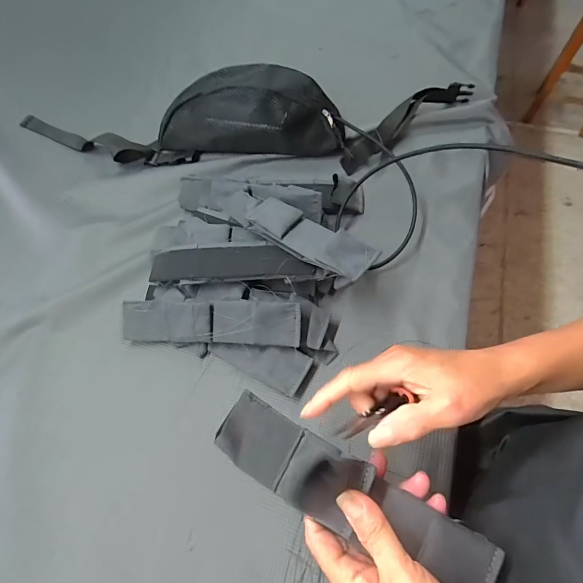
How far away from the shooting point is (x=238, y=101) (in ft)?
1.762

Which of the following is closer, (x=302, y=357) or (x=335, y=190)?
(x=302, y=357)

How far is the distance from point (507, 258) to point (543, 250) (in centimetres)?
15.1

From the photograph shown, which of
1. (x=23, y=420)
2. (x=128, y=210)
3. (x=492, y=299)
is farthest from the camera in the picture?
(x=492, y=299)

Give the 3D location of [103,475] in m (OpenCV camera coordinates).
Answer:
(-0.188, 0.183, 0.366)

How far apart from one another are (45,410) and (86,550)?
0.145 m

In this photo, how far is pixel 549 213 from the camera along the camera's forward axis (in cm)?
146.3

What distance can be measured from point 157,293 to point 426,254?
33.3 centimetres

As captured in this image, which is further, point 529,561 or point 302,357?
point 302,357

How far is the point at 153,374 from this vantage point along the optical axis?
0.408 m

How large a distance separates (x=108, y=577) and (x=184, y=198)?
0.422 meters

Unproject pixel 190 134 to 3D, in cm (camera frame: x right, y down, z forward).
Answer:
(-15.6, -24.2, 56.7)

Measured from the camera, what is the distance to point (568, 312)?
4.199 feet

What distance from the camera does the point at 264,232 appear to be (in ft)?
1.336

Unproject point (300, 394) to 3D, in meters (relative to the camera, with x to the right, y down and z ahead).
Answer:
(0.009, 0.108, 0.384)

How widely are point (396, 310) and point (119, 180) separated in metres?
0.460

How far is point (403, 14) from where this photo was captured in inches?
29.69

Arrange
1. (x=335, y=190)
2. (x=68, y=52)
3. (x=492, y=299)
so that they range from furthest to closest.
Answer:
(x=68, y=52)
(x=492, y=299)
(x=335, y=190)

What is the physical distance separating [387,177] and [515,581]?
17.26 inches

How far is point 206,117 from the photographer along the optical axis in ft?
1.822

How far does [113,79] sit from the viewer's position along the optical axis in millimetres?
1625

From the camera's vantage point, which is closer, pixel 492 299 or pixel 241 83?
pixel 241 83

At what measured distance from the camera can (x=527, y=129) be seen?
162.5 centimetres
